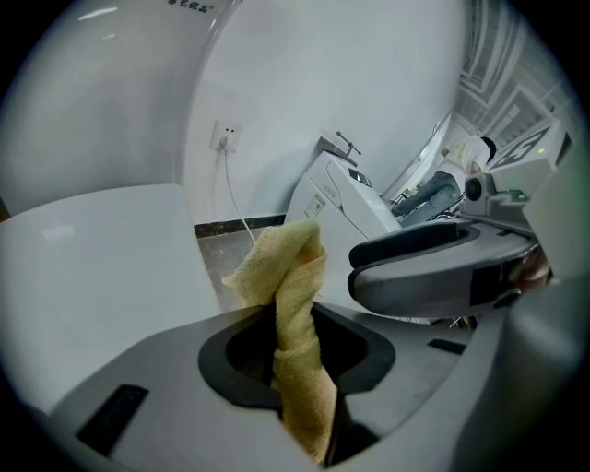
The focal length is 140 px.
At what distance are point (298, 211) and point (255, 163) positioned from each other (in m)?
0.277

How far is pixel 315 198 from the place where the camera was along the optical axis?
1.773 ft

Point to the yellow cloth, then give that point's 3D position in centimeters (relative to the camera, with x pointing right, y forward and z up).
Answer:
(293, 305), at (0.0, 8.1, -4.3)

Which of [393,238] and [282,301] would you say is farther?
[393,238]

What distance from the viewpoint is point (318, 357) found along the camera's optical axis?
0.073 meters

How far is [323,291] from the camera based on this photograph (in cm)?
68.0

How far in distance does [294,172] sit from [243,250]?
1.489 ft

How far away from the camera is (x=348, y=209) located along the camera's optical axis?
46.0 centimetres

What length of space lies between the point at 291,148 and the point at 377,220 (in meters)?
0.431

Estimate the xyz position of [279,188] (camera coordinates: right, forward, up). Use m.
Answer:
(-0.071, 0.663, 0.235)

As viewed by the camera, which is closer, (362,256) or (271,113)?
(362,256)

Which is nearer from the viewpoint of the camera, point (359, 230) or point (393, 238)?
point (393, 238)

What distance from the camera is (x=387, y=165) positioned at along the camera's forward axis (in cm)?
126.4

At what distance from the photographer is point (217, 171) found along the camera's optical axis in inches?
16.02

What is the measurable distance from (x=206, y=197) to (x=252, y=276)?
20.05 inches

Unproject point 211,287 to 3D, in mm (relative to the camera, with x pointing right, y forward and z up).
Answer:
(-79, 118, -49)

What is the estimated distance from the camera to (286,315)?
79 mm

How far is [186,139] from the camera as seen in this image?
15.2 centimetres
